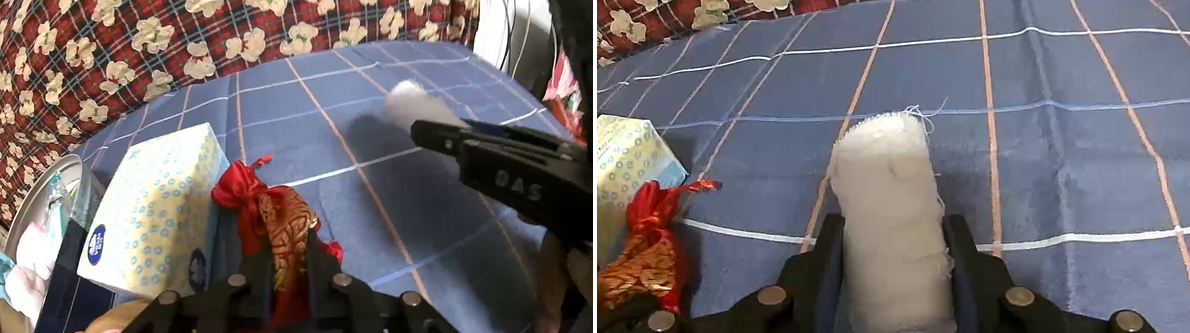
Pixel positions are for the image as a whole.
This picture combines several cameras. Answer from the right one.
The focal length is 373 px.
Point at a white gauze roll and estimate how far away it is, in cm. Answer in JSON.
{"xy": [894, 233], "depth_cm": 10.3}
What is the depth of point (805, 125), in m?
0.24
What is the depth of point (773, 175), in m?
0.21
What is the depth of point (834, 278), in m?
0.10
